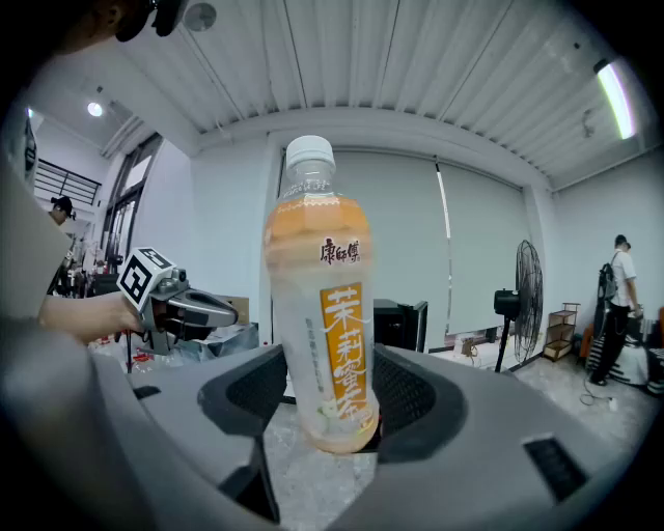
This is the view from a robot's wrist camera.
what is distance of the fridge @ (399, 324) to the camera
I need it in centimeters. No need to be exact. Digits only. 72
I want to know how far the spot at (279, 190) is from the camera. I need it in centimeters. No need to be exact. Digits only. 143
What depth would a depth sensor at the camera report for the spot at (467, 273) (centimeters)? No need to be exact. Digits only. 130
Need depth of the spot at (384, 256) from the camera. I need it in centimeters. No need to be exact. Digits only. 135
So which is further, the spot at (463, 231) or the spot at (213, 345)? spot at (463, 231)
